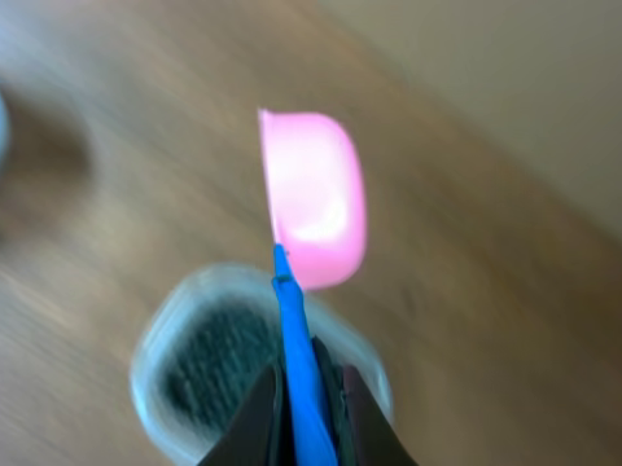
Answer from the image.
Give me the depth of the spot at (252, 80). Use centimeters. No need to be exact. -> 40
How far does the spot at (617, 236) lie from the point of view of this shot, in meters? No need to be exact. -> 0.50
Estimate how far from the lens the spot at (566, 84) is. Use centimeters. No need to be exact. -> 38
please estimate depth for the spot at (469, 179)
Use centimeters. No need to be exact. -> 46
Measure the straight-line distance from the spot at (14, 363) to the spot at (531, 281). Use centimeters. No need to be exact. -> 47
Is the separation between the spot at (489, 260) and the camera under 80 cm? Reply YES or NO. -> YES
